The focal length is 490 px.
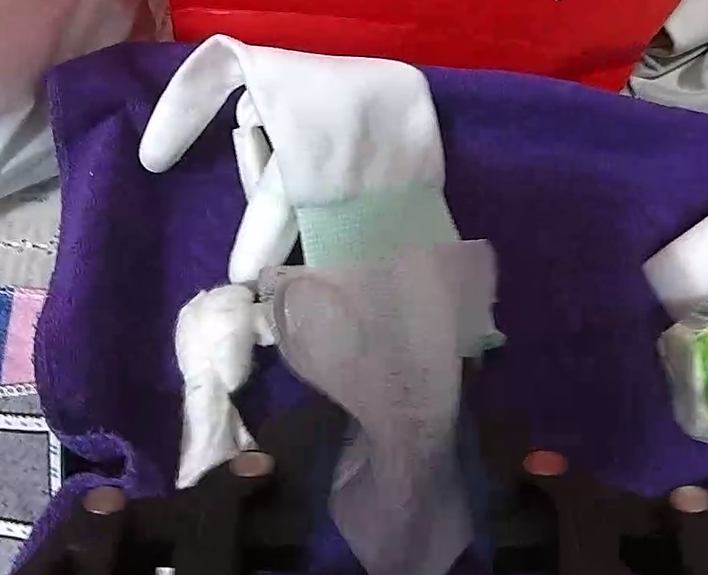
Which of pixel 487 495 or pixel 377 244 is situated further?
pixel 377 244

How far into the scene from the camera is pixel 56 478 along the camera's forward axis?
0.14 metres

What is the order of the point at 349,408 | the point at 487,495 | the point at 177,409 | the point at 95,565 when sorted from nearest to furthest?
the point at 95,565
the point at 487,495
the point at 349,408
the point at 177,409

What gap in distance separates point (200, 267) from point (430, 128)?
95mm

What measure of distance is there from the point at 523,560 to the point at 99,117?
0.590 feet

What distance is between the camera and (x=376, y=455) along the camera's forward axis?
0.11 metres

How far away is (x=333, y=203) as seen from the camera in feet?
0.48

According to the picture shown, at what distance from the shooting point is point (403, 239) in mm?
153

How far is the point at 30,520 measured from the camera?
0.13m

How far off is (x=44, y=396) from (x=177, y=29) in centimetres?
14.9

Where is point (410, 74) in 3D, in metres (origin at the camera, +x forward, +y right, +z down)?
(0.147, 0.018, -0.069)

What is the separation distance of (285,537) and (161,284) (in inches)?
4.42

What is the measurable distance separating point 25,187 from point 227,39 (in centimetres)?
12.3

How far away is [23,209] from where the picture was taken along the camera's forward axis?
17.3cm

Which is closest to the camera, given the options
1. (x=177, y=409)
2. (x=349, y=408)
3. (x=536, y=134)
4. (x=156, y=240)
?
(x=349, y=408)

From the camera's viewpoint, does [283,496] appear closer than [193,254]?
Yes

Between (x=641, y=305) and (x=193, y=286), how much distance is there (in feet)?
0.62

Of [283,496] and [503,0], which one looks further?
[503,0]

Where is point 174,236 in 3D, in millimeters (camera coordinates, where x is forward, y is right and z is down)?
(171, -66, -18)

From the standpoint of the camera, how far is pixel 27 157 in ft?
0.49

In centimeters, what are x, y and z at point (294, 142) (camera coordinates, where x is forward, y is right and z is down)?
(13.4, -1.7, -4.1)

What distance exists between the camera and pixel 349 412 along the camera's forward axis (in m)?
0.11

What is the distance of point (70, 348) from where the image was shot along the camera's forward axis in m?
0.12
